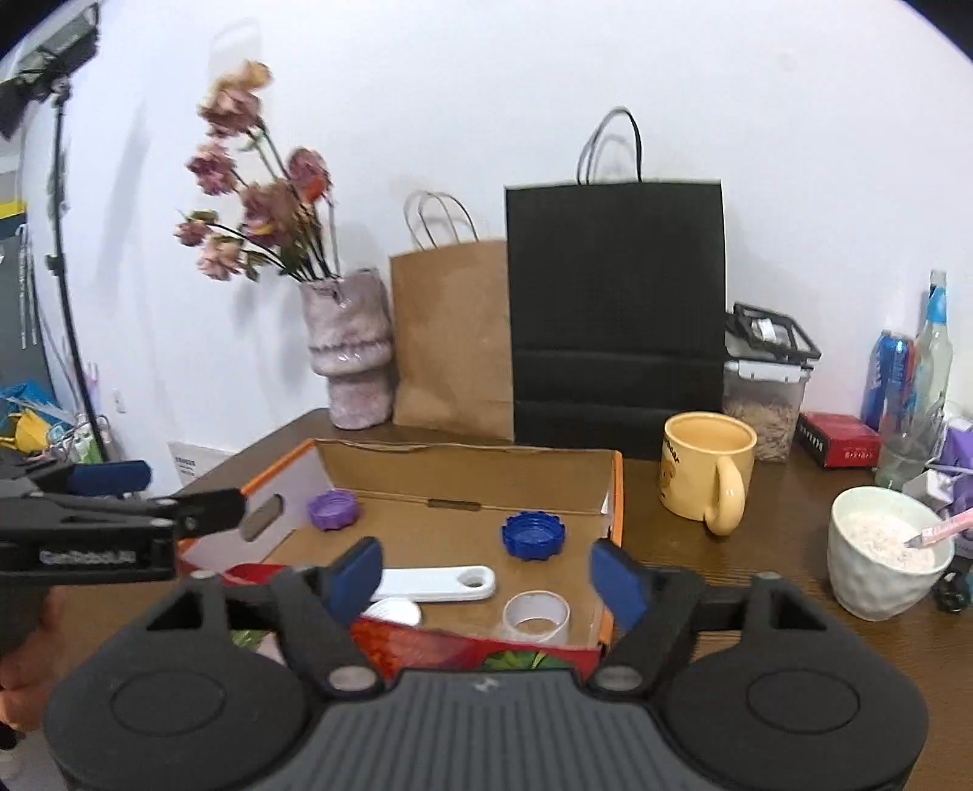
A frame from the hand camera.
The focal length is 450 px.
(1) If this image were rotated a full 360 degrees, on which side of the yellow mug would the blue ridged bottle cap at pixel [534, 534] be, left or right?
Solution: left
(2) If the yellow mug were stacked directly on top of the blue ridged bottle cap at pixel [534, 534], which way would the yellow mug have to shift sideways in the image: right or left?
Solution: left
(3) Would the right arm have the shorter reach to the purple ridged cap at pixel [331, 508], if arms stood at the photo's left and right edges?
Solution: no
